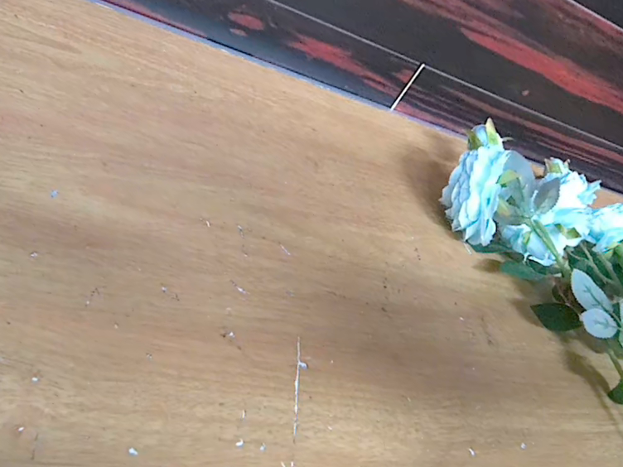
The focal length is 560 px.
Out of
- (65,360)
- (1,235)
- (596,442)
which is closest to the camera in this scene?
(65,360)

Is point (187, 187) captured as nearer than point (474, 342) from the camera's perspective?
Yes

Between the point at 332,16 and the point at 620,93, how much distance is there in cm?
36.1

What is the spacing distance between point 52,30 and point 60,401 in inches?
10.38

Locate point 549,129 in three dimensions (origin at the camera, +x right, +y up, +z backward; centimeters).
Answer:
(27.9, 11.3, -66.5)

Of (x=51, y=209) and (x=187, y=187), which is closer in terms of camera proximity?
(x=51, y=209)

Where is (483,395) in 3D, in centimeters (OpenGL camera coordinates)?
(11.4, -10.1, -37.1)

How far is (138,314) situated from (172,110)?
0.553ft

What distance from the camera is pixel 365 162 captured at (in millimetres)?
482

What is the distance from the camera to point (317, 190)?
42.2 cm

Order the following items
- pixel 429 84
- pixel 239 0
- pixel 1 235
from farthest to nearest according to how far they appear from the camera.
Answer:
pixel 429 84
pixel 239 0
pixel 1 235

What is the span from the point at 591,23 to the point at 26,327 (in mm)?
569

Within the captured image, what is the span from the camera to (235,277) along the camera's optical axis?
329 mm

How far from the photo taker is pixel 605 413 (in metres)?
0.424

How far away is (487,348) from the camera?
15.91 inches

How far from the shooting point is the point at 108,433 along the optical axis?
0.775 ft

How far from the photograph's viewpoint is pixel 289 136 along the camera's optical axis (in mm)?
450

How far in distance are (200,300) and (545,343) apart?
286 millimetres

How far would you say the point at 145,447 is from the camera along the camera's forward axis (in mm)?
241

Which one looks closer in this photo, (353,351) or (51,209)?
(51,209)

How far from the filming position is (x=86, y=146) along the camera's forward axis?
337 mm

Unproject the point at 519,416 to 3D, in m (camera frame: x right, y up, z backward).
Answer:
(0.139, -0.115, -0.374)

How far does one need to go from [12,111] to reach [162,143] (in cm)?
9.0
